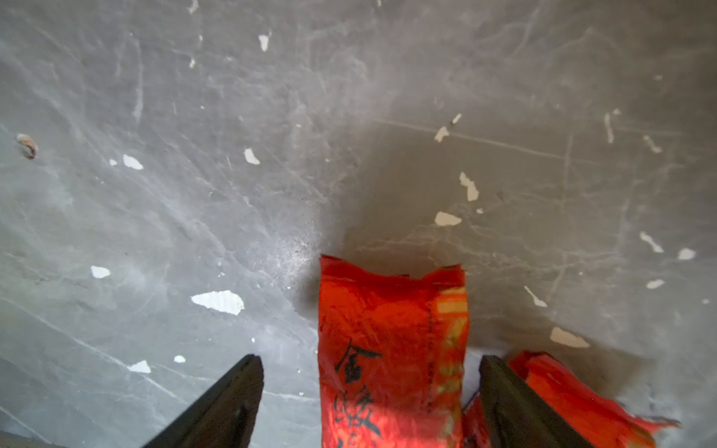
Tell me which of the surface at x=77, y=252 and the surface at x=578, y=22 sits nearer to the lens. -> the surface at x=578, y=22
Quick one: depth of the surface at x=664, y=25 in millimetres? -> 78 mm
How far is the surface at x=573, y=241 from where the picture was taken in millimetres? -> 98 mm
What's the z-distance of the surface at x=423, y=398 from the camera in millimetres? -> 91 mm
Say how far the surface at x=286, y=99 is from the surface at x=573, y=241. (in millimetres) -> 123 mm
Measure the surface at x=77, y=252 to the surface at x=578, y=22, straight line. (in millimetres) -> 232 mm
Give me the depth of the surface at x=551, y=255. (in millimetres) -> 101 mm
